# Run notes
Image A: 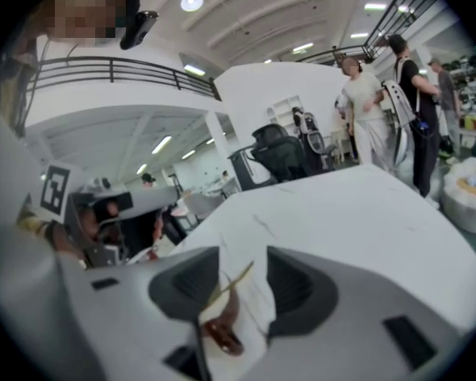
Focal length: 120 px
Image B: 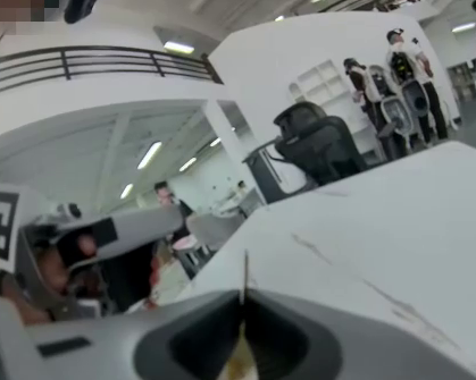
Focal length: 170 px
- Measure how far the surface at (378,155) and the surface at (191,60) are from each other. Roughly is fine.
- 4.1 m.
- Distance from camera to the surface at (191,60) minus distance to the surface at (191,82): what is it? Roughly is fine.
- 0.5 m.
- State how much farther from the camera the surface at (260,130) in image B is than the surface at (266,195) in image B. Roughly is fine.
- 0.8 m.
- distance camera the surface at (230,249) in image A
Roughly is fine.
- 0.3 m.
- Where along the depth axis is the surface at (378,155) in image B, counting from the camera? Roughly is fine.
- 2.5 m.
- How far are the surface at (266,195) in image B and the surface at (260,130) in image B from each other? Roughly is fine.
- 1.5 m.
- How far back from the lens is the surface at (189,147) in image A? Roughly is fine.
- 5.2 m.
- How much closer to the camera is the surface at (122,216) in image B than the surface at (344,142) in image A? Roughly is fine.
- 2.0 m.
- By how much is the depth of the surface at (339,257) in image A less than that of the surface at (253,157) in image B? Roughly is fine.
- 2.3 m.
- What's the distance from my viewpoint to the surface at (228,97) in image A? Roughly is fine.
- 3.0 m.
